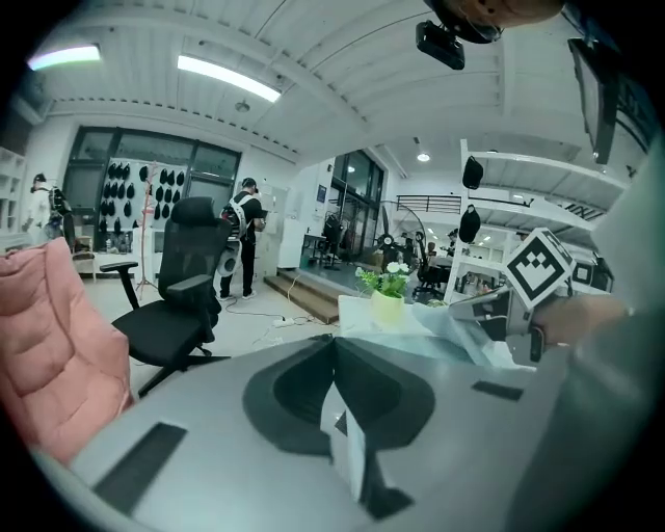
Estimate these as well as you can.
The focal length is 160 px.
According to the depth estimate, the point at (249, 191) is 6.0 ft from the camera.
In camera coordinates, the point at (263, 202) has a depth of 8.6 ft.
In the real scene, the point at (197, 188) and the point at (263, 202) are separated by 4.4 ft, point to point.
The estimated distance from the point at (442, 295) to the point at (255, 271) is 11.1 ft.
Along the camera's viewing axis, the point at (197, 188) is 7.4 ft out.
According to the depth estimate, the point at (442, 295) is 7.8 ft from the camera.
